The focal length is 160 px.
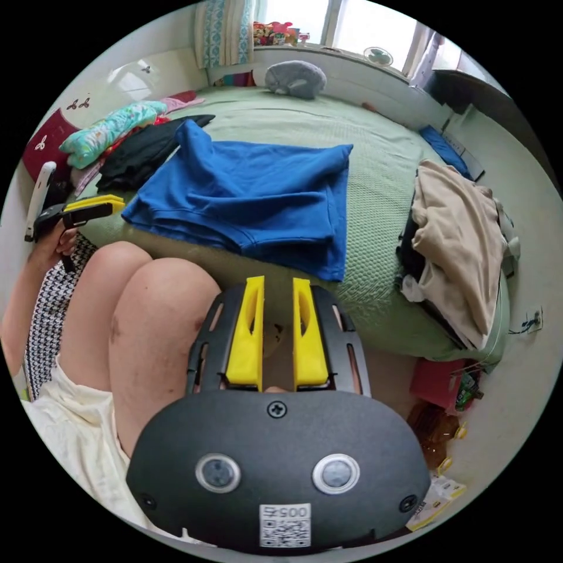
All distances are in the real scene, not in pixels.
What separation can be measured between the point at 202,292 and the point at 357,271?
208 mm

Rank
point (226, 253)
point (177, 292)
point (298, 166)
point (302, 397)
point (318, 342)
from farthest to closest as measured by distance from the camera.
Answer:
1. point (298, 166)
2. point (226, 253)
3. point (177, 292)
4. point (318, 342)
5. point (302, 397)

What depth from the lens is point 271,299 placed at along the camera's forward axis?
0.24m

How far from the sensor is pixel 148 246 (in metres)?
0.25

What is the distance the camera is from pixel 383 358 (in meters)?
0.61

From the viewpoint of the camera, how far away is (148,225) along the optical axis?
234 mm

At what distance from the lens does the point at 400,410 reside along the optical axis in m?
0.54

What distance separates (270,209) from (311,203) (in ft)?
0.20

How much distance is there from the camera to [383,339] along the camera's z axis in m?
0.23

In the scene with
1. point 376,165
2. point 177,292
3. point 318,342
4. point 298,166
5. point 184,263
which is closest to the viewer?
point 318,342

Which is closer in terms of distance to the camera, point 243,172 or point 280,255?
point 280,255

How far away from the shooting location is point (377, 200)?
0.26m

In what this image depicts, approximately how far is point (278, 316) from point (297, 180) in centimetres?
22.8

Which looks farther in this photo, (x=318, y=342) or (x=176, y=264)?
(x=176, y=264)

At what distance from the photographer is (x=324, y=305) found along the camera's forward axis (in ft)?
0.30

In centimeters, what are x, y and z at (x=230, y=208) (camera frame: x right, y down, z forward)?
(-7.5, -10.8, 21.1)

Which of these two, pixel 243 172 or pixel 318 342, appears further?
pixel 243 172

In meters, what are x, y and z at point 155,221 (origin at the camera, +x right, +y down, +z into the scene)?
(-0.232, -0.114, 0.228)

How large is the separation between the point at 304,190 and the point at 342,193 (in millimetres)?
72

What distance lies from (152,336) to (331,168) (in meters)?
0.36

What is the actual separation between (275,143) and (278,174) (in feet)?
0.53

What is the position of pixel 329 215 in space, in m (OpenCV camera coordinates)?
(0.065, -0.096, 0.211)

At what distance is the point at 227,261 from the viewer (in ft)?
0.76
